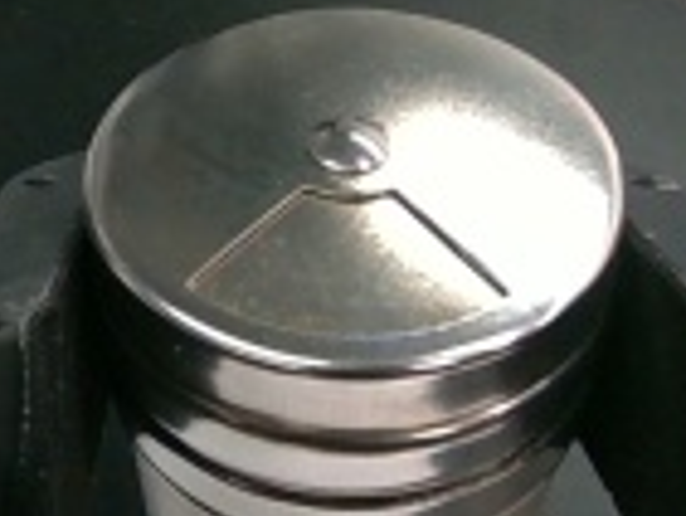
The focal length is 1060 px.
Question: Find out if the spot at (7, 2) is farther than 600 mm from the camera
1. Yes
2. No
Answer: 2.

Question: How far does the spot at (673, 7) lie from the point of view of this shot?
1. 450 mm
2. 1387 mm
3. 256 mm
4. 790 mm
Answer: 3.

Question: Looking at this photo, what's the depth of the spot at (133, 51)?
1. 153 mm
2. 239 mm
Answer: 2.

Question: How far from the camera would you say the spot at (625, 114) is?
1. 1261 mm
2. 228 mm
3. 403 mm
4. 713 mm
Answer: 2.

